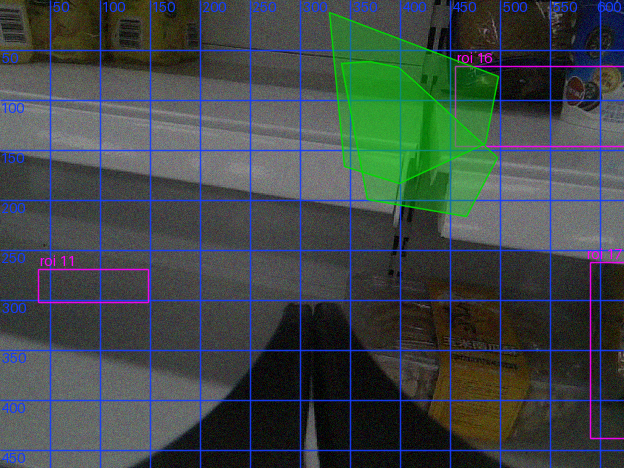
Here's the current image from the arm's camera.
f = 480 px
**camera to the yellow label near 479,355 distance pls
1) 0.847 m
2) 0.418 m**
2

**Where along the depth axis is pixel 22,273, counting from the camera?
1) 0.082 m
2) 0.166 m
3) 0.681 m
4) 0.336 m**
3

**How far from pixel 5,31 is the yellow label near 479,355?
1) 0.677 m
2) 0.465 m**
2

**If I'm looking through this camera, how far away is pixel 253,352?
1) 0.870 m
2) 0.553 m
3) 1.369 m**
2

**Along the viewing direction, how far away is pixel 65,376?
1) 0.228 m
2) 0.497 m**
2

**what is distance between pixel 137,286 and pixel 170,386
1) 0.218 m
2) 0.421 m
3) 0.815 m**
1

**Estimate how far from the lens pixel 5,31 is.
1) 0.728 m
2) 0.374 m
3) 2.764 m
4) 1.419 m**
2

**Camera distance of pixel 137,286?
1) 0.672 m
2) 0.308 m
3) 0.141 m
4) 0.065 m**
1

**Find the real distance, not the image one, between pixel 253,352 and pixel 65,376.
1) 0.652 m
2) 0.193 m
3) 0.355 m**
2

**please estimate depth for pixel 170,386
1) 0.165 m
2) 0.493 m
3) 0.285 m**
2

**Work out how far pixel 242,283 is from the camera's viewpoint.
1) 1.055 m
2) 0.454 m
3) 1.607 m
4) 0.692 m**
4

